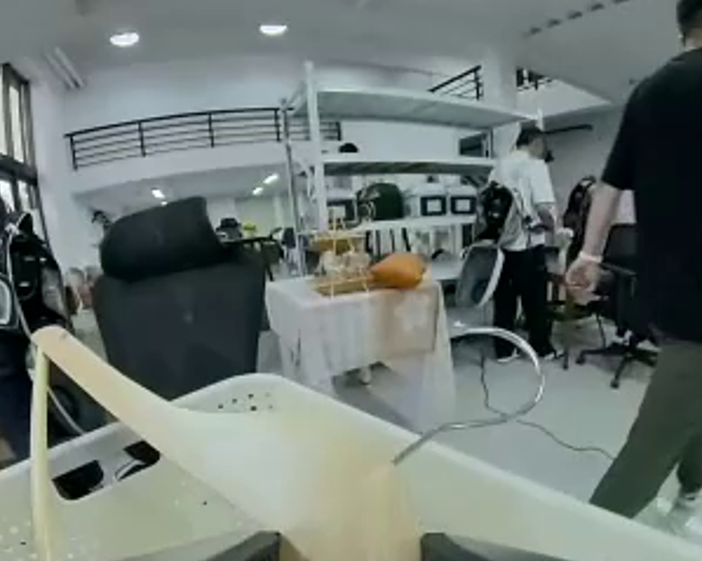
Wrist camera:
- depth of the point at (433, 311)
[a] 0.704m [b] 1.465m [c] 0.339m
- [b]
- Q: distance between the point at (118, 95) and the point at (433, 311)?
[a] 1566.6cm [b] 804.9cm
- [b]
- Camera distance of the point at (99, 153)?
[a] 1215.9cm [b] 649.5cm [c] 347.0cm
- [b]
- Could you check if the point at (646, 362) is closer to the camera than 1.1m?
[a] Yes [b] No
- [b]
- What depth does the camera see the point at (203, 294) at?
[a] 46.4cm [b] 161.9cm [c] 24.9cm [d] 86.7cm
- [d]
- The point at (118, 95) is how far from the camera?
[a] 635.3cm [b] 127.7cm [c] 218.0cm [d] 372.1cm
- [a]
